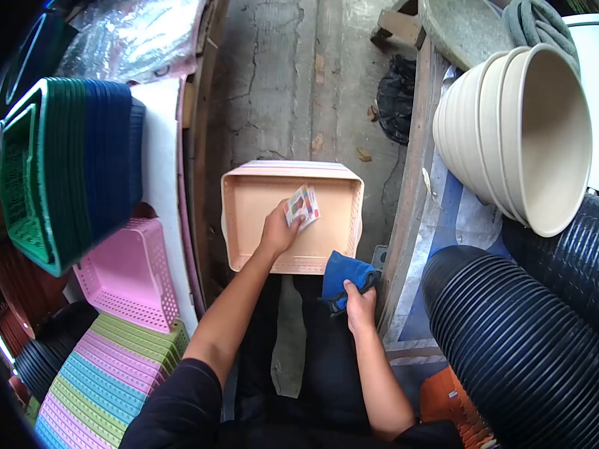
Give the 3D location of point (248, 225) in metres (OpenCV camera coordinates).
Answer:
(-0.148, 0.003, 0.657)

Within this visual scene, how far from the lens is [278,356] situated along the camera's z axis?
121.1 centimetres

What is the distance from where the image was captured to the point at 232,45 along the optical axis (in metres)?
0.65

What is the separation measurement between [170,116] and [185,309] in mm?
442

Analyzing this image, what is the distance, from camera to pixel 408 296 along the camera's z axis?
1.521ft

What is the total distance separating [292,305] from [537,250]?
3.394 ft

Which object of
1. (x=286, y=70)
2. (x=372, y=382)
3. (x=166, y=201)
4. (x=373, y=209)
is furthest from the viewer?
(x=373, y=209)

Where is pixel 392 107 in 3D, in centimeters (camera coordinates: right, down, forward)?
(32.5, -42.9, 71.0)

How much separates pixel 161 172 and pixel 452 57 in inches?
22.66

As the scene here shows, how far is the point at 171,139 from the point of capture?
37.1 centimetres

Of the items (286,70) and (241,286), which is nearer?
(241,286)

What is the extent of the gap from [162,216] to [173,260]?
103mm

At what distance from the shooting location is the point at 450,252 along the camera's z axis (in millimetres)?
386

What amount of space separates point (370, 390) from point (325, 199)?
48.3cm

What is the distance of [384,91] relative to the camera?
0.69 meters

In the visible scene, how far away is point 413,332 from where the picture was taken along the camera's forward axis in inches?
19.90

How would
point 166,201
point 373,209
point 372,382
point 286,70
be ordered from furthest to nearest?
1. point 373,209
2. point 286,70
3. point 166,201
4. point 372,382

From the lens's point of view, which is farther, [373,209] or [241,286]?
[373,209]

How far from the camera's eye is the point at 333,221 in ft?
2.12

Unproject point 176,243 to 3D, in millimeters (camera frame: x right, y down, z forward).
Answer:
(-266, 40, 446)

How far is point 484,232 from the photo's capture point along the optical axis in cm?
40.4

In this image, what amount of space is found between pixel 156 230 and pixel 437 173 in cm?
56.3

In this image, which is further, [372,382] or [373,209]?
[373,209]
